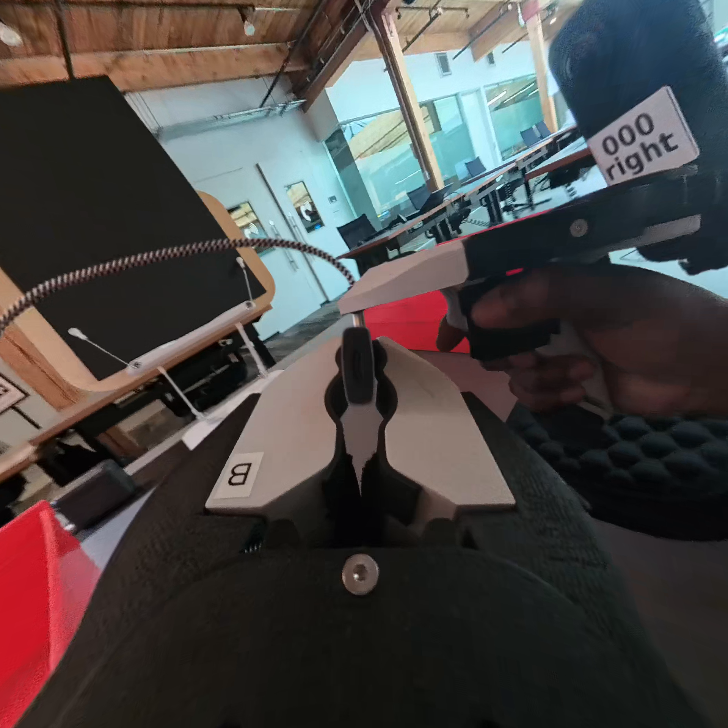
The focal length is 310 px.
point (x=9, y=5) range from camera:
2.36 meters.
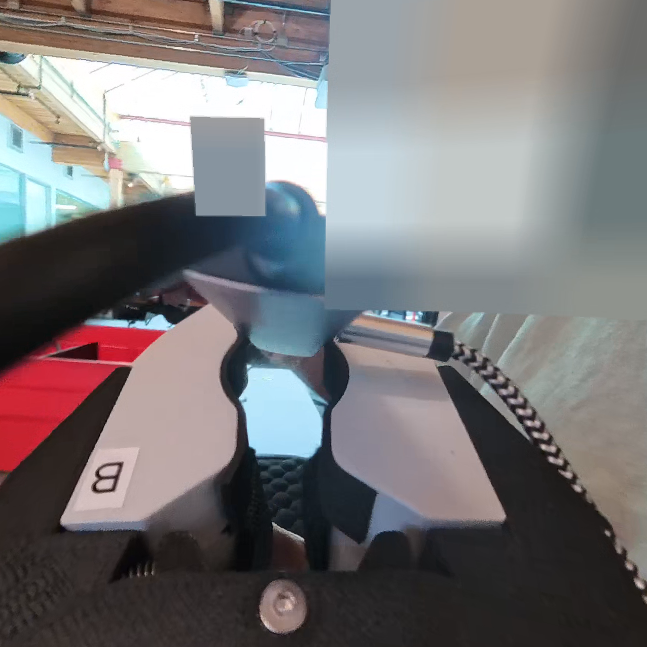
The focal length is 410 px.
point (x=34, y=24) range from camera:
3.54 meters.
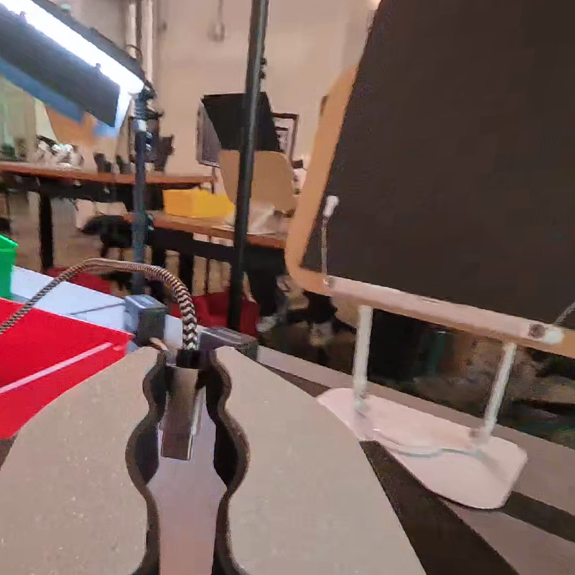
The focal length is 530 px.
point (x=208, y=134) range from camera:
3.35 meters.
